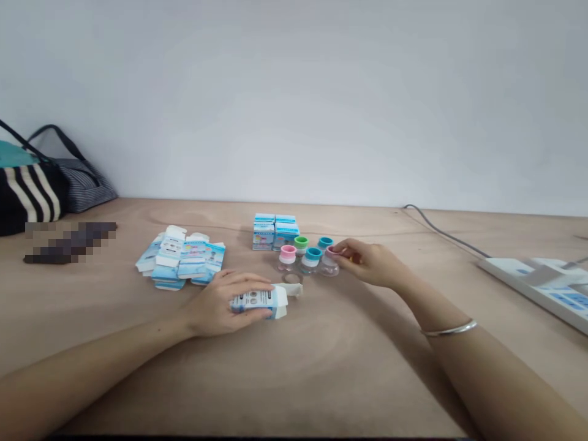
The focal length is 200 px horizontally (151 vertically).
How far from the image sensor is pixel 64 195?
40.5 cm

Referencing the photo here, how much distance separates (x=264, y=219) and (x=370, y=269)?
0.761 ft

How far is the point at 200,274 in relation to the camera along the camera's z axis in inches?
11.93

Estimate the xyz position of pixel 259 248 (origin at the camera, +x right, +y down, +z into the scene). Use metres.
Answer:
(-0.076, 0.082, 0.423)

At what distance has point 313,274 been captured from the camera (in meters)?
0.384

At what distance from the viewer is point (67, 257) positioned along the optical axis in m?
0.344

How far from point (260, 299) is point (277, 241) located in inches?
6.73

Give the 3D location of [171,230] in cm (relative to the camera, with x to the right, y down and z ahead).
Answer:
(-25.1, 2.9, 36.7)

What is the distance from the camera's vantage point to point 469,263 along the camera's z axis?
1.626ft

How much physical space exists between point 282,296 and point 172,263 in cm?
19.4

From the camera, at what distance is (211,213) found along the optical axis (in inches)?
21.88

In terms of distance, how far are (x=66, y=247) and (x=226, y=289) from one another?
41.0 centimetres

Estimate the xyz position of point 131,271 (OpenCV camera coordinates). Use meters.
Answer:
(-0.308, 0.130, 0.331)

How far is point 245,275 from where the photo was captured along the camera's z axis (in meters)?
0.277

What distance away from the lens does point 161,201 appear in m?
0.597

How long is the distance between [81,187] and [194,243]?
40.7cm

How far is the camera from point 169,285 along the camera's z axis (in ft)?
0.961
